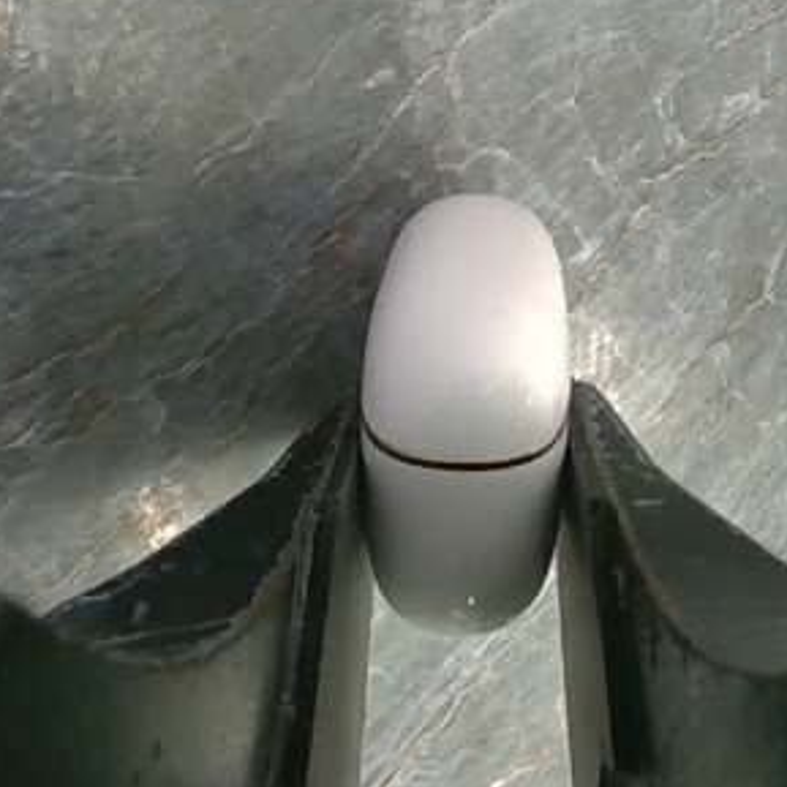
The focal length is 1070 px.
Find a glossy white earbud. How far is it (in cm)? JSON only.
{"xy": [469, 325], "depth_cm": 11.2}
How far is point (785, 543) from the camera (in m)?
0.29
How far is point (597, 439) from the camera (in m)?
0.12
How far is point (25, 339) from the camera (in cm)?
11.5
